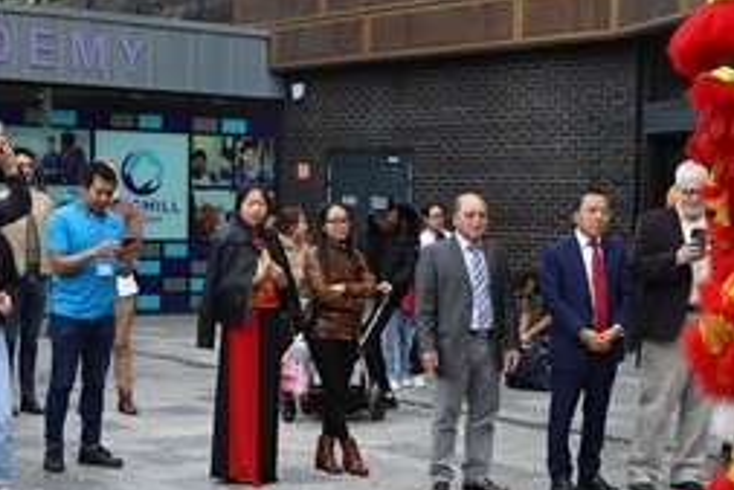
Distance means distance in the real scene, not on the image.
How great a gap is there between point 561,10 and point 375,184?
14.4 ft

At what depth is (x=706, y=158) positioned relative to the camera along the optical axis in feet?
20.2

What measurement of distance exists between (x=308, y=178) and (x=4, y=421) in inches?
606

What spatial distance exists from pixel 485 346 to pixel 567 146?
1007 centimetres

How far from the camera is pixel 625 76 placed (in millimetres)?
18288

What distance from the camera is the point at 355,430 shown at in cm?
1209

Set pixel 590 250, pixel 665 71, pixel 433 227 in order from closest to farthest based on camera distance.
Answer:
pixel 590 250 < pixel 433 227 < pixel 665 71

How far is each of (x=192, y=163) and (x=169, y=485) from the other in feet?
47.4

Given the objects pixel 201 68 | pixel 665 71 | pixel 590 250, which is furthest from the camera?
pixel 201 68

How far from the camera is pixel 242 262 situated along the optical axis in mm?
9322

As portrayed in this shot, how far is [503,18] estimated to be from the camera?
64.4 ft

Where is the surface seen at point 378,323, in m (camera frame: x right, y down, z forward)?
(0.09, 0.62, 12.10)

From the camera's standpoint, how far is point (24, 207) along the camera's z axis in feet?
28.4

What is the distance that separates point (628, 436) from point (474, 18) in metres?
9.14

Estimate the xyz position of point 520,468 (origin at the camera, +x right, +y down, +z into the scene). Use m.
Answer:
(1.05, 1.53, 10.43)

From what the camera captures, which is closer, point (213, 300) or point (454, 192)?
point (213, 300)

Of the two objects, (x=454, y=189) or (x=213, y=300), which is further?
(x=454, y=189)

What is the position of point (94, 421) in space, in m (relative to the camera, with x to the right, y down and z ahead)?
(-1.75, 1.14, 9.86)

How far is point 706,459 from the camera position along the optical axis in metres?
10.5

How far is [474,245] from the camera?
30.7 feet

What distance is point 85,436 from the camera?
32.4 feet

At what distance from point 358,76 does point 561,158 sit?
4.42 m

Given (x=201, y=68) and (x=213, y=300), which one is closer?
(x=213, y=300)
